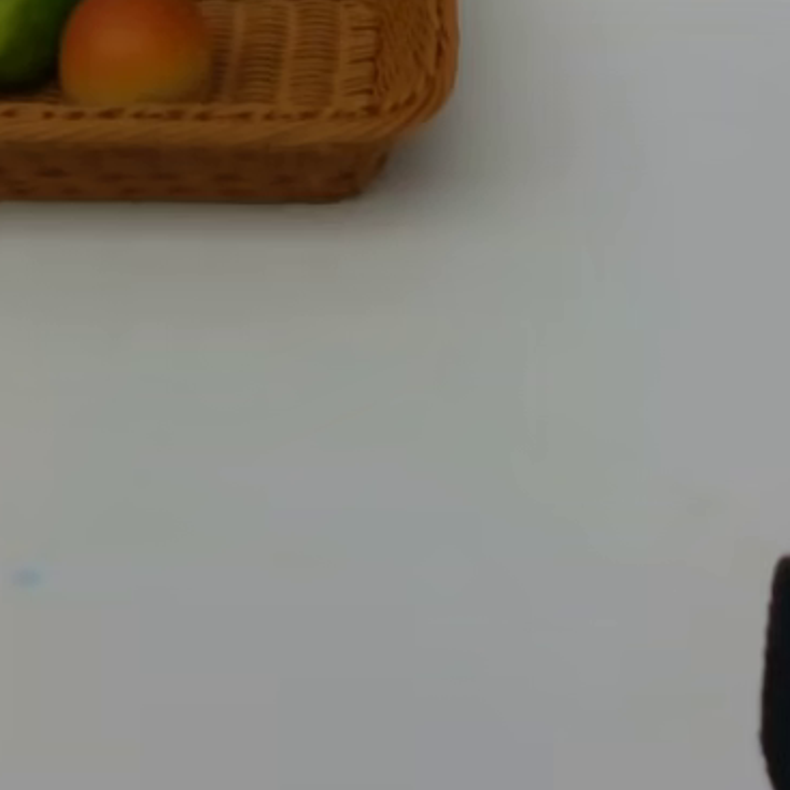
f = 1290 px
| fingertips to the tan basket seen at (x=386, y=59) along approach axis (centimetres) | 44.6 |
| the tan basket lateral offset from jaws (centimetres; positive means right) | +4.4 |
